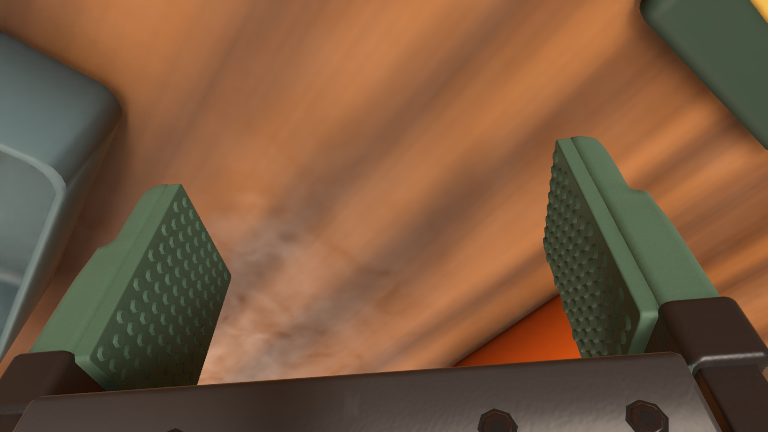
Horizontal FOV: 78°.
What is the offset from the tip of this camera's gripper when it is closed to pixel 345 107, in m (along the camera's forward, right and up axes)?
(0.047, -0.011, 0.041)

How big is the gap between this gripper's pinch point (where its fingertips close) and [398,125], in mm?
65

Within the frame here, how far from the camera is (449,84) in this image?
6.86 inches

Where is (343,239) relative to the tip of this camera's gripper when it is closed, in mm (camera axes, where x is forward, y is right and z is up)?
(93, -16, -11)

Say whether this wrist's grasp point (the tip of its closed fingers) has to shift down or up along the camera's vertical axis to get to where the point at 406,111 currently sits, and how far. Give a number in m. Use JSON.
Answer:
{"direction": "up", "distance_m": 0.040}

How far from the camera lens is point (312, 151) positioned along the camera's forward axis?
7.52 inches

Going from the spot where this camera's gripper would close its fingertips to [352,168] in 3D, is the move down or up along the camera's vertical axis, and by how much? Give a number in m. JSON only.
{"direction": "up", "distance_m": 0.020}

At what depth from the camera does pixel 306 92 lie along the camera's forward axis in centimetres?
17.4

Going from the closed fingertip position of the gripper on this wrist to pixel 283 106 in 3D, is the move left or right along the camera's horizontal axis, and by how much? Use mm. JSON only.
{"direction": "left", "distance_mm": 35}

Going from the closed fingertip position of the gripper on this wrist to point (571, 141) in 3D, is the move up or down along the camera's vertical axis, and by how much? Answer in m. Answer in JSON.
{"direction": "up", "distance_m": 0.018}

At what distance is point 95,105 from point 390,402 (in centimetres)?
14.7

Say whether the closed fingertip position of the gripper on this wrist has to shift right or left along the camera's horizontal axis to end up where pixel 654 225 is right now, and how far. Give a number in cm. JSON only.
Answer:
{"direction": "right", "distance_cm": 5.4}

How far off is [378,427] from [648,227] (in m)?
0.062

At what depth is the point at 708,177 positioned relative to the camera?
21.0cm

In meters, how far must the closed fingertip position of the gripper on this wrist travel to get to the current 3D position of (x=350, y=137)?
0.065

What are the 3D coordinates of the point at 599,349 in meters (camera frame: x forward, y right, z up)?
(0.098, 0.045, -0.028)

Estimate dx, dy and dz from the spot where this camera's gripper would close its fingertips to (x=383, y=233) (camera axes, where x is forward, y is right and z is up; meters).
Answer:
(0.092, 0.003, -0.008)

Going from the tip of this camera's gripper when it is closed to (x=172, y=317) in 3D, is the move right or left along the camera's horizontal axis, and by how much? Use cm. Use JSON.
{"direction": "left", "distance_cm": 4.8}

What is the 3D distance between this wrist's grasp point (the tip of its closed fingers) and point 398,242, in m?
0.098
